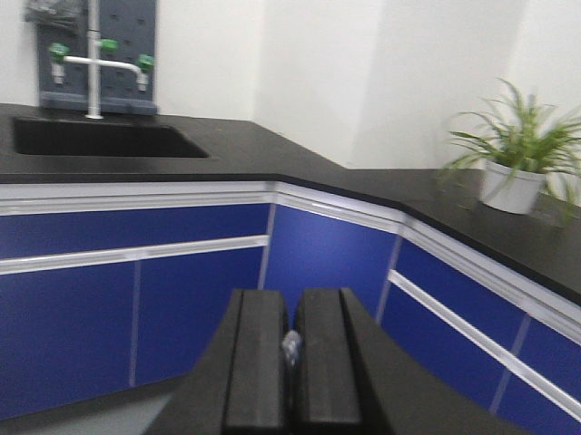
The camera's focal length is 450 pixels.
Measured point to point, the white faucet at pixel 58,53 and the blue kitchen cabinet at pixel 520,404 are one hundred forty-seven centimetres apart.
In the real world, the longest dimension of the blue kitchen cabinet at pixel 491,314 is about thirty-five centimetres.
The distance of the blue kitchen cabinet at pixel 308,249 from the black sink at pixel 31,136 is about ninety-two centimetres.
